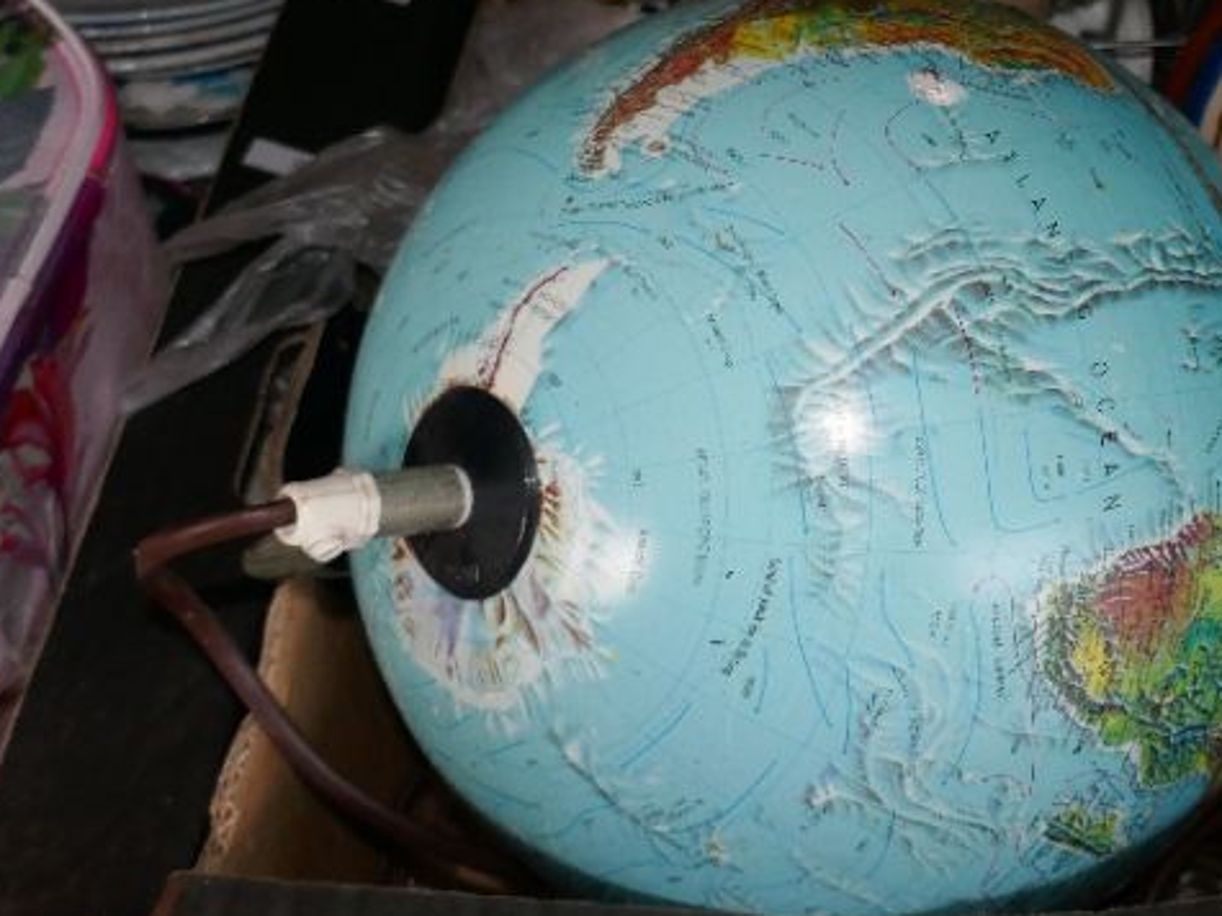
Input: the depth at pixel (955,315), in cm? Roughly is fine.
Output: 71
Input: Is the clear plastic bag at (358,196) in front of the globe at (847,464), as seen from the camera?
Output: no
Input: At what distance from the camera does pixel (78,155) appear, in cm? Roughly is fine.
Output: 92
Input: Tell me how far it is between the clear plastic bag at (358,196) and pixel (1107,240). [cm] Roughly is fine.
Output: 33
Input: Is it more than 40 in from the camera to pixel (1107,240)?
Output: no
